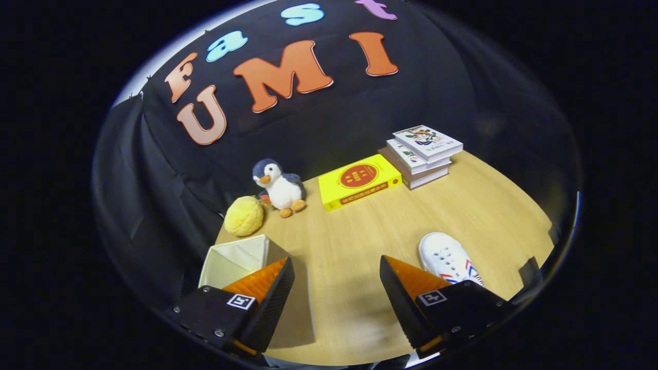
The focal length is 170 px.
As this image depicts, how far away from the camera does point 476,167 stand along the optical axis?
0.429 meters

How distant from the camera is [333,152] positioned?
2.479 ft

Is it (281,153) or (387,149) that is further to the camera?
(281,153)

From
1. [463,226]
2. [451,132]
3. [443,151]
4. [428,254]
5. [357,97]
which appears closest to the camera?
[428,254]

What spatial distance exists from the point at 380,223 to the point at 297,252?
0.237 meters

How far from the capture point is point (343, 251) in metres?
0.381

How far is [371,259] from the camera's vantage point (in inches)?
13.23

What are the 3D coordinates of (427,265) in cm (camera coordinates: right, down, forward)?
(17.4, 15.9, 25.5)

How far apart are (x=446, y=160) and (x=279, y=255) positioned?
0.536 m

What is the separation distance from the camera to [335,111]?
63.8 cm

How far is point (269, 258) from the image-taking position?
0.247 metres

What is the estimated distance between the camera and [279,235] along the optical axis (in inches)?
19.66

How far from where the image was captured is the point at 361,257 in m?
0.348

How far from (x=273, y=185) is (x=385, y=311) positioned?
510mm

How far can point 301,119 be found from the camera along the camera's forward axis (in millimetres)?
649

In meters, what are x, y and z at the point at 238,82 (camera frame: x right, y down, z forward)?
(-0.412, -0.534, 0.482)

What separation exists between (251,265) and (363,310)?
29.8 cm

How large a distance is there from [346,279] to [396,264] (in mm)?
244

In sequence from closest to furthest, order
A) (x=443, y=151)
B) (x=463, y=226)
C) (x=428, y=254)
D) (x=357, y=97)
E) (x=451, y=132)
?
1. (x=428, y=254)
2. (x=463, y=226)
3. (x=443, y=151)
4. (x=357, y=97)
5. (x=451, y=132)

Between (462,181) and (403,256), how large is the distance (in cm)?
32.9

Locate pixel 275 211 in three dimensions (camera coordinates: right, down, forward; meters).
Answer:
(-0.231, 0.088, 0.625)
